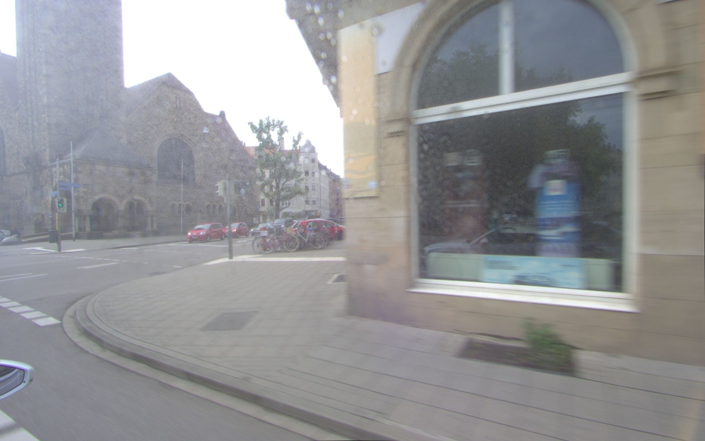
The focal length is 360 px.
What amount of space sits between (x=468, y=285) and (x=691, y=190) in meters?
2.20

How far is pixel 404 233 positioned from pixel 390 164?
2.83 ft

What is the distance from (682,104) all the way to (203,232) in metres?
28.6

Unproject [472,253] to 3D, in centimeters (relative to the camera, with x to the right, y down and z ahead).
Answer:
(158, 33, 478)

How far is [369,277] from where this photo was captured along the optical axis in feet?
15.8

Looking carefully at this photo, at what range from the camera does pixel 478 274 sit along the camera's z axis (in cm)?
452

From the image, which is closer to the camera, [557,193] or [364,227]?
[557,193]

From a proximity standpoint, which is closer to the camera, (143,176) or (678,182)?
(678,182)

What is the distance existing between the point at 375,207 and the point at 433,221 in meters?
5.92

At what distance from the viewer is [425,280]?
4649 mm

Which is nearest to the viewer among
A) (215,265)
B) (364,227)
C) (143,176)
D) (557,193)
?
(557,193)

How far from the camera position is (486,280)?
4.38 metres

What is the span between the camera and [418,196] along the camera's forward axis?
4680 millimetres

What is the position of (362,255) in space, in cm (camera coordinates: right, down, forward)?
(13, 37, 484)

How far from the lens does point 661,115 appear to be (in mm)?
3234

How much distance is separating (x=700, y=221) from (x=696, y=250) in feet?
0.78

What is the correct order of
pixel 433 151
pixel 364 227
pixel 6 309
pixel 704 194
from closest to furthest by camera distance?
pixel 704 194, pixel 364 227, pixel 6 309, pixel 433 151

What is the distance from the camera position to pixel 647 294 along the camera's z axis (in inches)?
130

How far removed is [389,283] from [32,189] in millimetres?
44781

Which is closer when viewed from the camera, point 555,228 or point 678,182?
point 678,182

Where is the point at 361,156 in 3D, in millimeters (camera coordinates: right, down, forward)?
(121, -907, 4810)

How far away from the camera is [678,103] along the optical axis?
125 inches

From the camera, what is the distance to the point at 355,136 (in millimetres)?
4822
